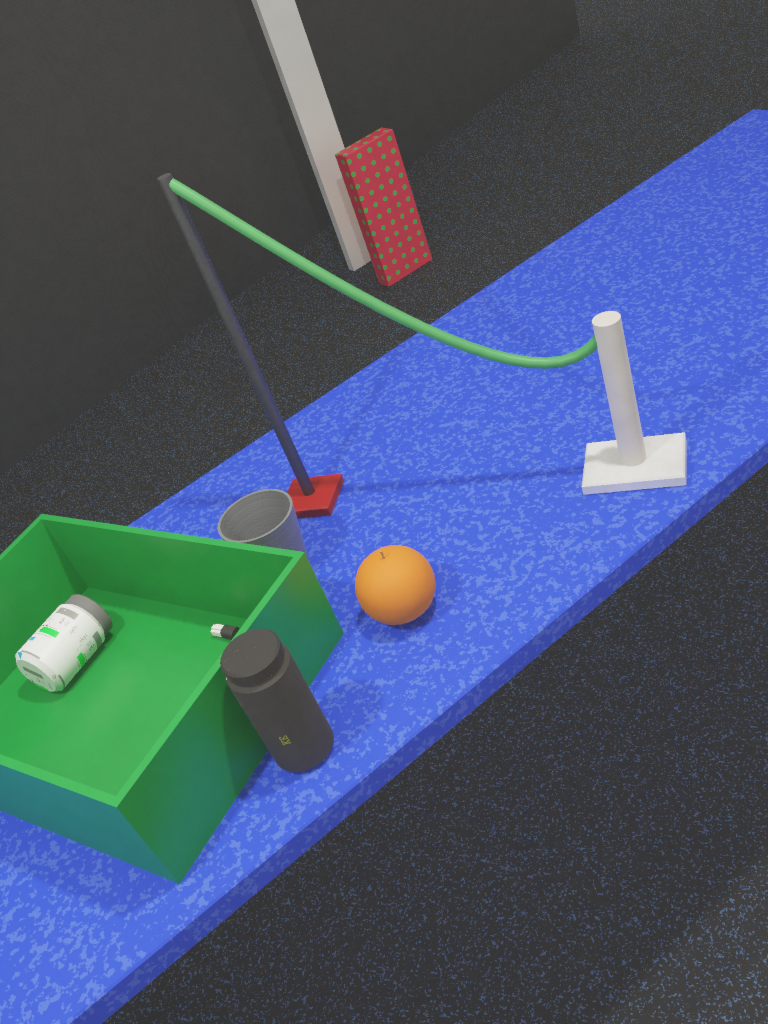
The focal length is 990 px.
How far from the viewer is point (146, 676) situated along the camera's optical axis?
108.7 centimetres

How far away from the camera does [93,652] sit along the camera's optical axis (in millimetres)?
1128

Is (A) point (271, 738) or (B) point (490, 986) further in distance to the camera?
(B) point (490, 986)

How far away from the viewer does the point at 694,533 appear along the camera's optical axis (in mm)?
2226

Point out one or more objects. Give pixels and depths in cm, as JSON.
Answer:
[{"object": "jar", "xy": [277, 700], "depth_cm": 85.7}]

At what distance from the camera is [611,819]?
1.755 meters

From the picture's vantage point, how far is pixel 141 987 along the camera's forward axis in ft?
2.730

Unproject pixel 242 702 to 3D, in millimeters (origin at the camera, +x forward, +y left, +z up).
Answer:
(862, 124, -166)

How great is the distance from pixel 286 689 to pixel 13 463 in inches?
115.72

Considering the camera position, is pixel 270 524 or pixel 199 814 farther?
pixel 270 524

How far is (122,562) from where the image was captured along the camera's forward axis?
1.158 metres

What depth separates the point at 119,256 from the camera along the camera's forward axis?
11.886ft

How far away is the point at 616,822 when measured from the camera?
1.747 meters

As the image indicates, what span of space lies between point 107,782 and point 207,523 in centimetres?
39.5

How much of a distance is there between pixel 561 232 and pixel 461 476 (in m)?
2.632

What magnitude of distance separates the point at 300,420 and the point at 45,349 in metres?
2.393

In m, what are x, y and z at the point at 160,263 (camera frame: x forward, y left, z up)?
(3.754, 0.850, 0.945)

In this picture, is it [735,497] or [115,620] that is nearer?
[115,620]
